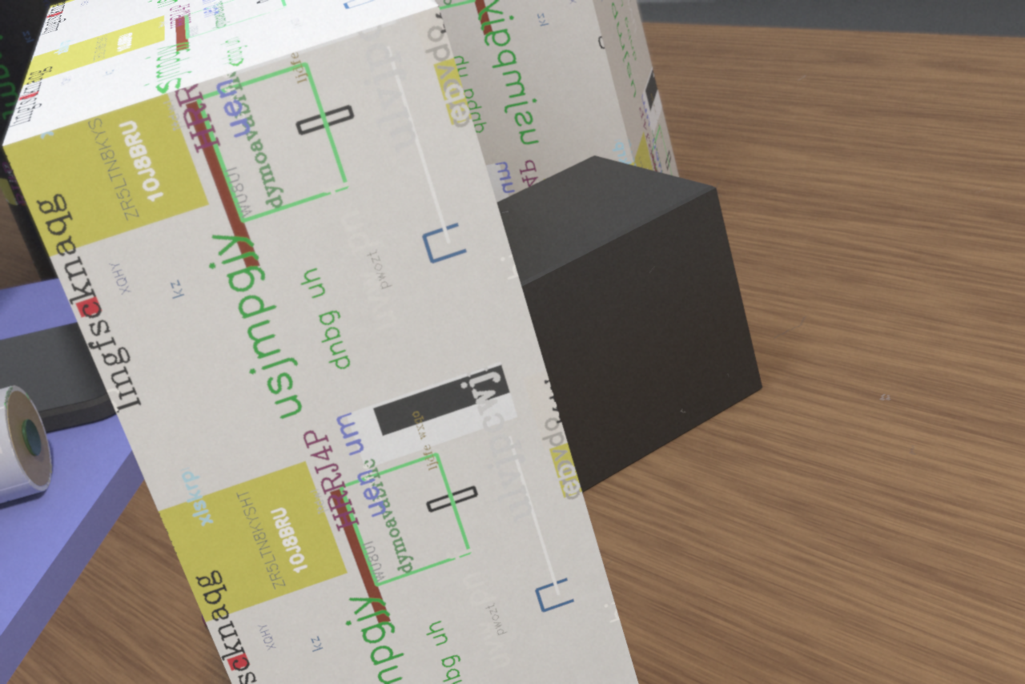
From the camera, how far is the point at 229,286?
0.211 m

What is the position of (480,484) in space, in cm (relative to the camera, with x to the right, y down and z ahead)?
(-0.5, 2.0, 22.9)

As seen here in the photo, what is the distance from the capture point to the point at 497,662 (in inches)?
9.47

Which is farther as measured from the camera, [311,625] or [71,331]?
[71,331]

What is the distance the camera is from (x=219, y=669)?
399mm

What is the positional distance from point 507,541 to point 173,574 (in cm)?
23.6

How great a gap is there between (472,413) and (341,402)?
0.060ft

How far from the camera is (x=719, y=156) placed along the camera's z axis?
2.042 feet

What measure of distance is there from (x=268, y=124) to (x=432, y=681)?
8.7cm

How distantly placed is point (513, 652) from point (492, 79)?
1.007 ft

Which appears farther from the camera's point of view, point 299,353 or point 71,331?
point 71,331

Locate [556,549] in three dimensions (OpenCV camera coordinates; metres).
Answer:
(0.006, 0.030, 0.235)

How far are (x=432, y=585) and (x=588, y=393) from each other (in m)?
0.190

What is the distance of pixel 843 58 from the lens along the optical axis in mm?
687

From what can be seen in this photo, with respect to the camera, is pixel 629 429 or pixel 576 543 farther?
pixel 629 429

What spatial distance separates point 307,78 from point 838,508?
22.6cm

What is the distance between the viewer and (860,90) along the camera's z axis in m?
0.645

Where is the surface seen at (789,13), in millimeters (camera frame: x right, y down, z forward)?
(670, -796, 3937)

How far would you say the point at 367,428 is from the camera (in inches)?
8.75

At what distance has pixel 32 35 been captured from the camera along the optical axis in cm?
63.9

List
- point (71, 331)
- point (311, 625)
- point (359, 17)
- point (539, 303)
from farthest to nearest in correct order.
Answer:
point (71, 331), point (539, 303), point (311, 625), point (359, 17)

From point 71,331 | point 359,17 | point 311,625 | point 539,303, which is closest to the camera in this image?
point 359,17

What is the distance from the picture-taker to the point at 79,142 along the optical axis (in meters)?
0.200
